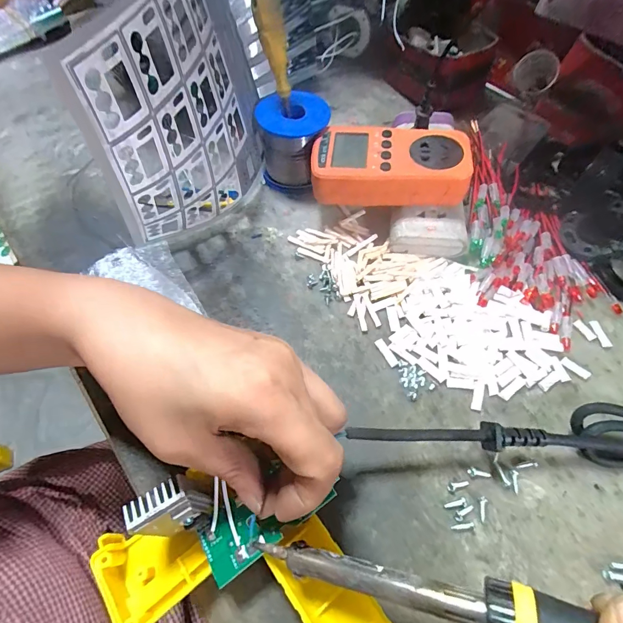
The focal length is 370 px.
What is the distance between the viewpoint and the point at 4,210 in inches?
13.36

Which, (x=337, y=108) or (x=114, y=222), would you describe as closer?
(x=114, y=222)

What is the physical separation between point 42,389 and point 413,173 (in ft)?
3.992

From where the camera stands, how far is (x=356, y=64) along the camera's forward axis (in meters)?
0.466

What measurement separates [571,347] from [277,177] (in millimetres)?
289

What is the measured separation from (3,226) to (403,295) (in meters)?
0.363

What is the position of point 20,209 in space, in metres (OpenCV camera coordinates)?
(-0.270, -0.095, 0.340)

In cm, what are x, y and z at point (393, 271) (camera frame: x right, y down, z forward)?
(6.9, -3.4, 30.8)

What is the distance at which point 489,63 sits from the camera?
15.93 inches

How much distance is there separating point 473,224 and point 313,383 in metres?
0.227

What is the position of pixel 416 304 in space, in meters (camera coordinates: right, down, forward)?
(0.084, -0.005, 0.293)

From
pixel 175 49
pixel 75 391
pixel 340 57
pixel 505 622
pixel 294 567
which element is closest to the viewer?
pixel 505 622

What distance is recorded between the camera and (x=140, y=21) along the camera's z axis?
0.175 m

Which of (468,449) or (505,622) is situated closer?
(505,622)

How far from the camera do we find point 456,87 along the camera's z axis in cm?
40.6

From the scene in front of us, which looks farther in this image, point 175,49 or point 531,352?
point 531,352

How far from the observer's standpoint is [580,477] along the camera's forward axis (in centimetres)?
23.5

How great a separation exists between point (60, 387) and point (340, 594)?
1.182 metres

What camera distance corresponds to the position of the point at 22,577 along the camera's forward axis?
0.291 m

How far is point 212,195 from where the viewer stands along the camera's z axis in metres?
0.299

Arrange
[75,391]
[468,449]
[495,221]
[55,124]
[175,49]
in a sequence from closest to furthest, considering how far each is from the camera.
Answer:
[175,49] < [468,449] < [495,221] < [55,124] < [75,391]

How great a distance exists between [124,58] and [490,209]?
0.294 metres

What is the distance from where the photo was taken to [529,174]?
14.31 inches
